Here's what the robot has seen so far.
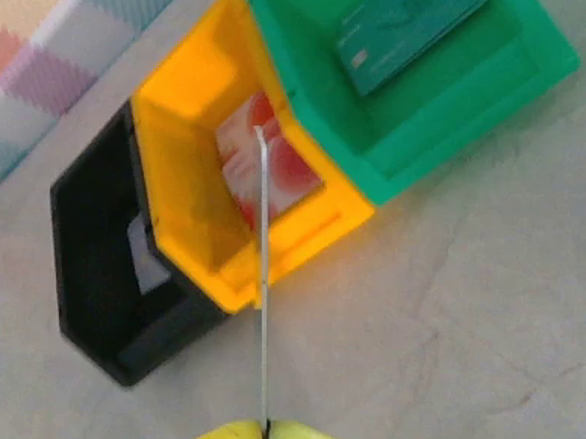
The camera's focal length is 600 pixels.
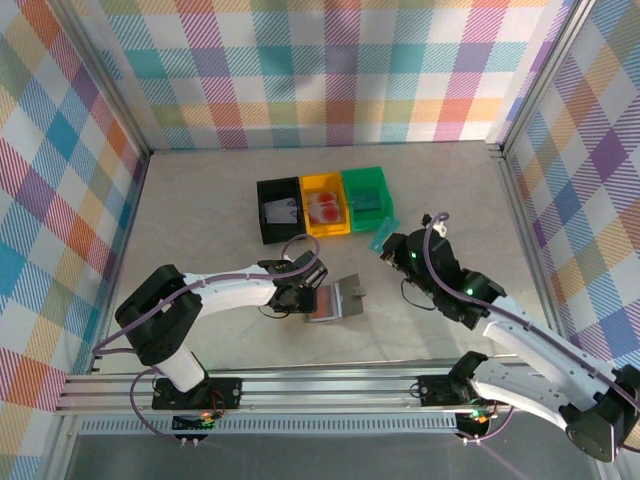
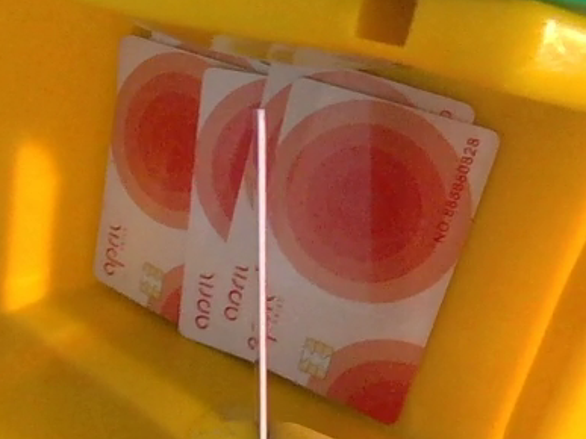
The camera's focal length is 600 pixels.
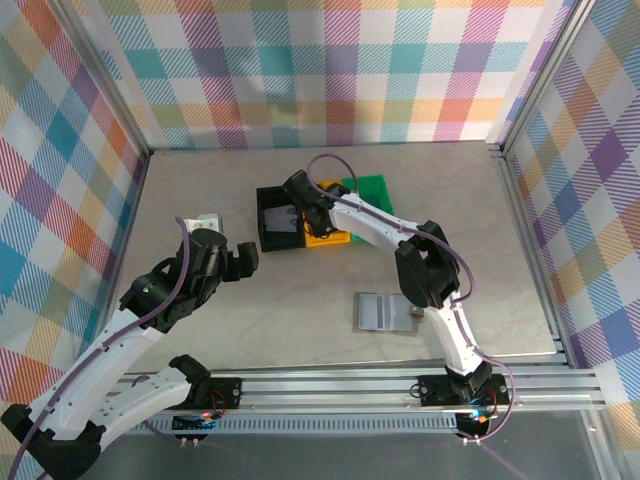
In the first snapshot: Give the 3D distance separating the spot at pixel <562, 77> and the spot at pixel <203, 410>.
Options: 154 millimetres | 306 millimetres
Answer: 306 millimetres
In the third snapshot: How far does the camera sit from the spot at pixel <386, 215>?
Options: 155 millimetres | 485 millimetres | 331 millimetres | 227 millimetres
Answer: 155 millimetres
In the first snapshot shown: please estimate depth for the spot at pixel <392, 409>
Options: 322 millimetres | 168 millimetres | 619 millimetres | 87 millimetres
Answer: 322 millimetres
